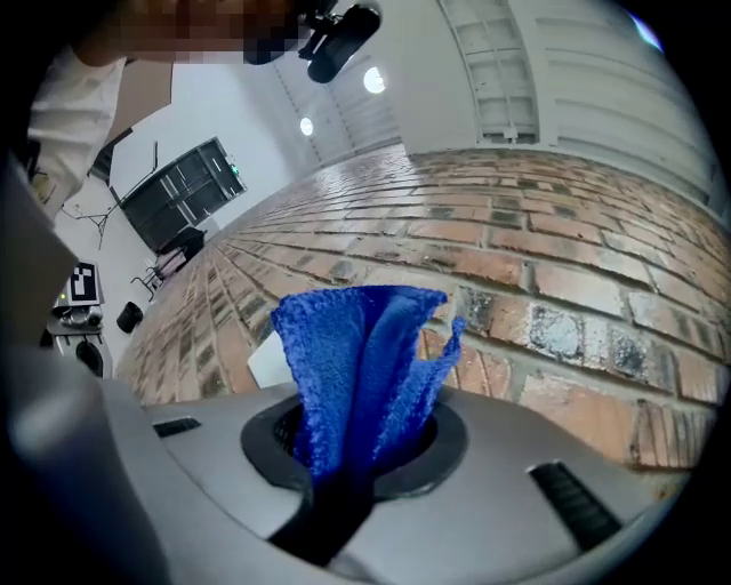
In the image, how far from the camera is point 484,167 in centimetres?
37.8

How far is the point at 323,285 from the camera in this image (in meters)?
0.24

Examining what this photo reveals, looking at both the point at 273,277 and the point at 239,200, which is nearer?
the point at 273,277

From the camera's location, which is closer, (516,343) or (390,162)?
(516,343)

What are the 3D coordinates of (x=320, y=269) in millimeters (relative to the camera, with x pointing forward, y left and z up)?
(271, 77, 33)

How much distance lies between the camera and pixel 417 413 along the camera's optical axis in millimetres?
63

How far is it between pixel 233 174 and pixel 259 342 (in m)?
4.30

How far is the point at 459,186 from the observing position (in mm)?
327

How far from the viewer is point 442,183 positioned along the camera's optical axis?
1.207 ft

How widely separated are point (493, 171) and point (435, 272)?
1.361 feet

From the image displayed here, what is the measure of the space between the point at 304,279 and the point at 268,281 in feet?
0.33

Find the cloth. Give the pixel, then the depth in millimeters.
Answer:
(359, 367), 76 millimeters

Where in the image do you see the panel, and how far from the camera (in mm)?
[264,359], 165 mm

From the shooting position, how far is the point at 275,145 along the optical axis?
117.82 inches

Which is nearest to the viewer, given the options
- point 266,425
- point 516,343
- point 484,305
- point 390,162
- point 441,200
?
point 266,425

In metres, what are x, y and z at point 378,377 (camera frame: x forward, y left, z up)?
(0.069, -0.004, -0.038)

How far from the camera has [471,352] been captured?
0.380 feet

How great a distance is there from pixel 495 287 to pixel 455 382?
0.322 ft

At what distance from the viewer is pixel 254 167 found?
2.86m
